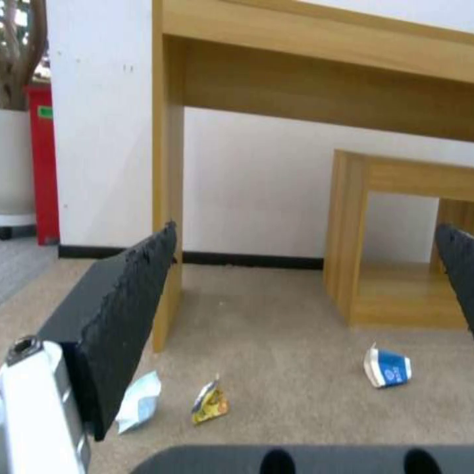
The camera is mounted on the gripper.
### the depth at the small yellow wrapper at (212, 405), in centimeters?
74.0 cm

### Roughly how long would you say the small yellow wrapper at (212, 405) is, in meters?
0.078 m

